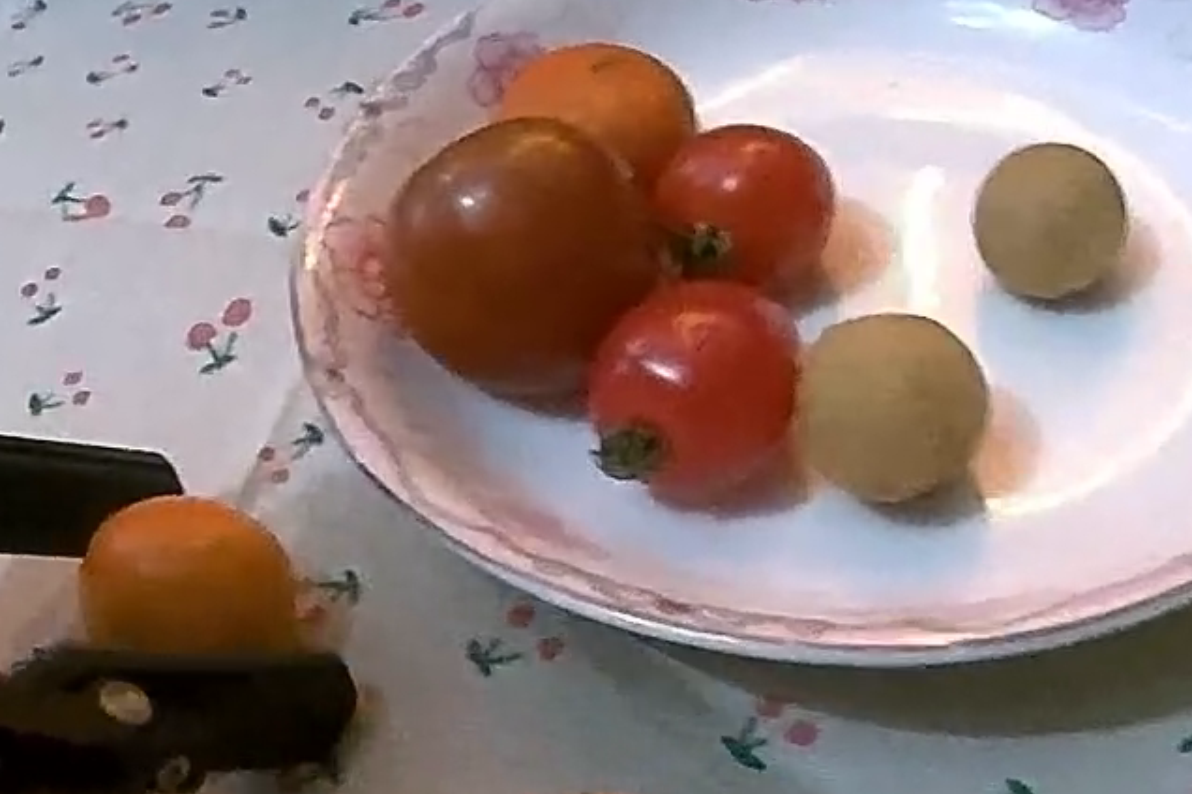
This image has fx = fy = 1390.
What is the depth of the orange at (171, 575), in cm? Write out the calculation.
Physical size ≈ 3.1 cm
Endpoints: (79, 579), (290, 570)
Size in the image = √((290 - 79)² + (579 - 570)²) = 211 px
Depth = focal length · physical size / size in the image = 1390 · 3.1 / 211 = 20.4 cm
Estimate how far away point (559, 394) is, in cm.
21.6
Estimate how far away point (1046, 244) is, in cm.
21.0
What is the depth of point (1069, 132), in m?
0.24
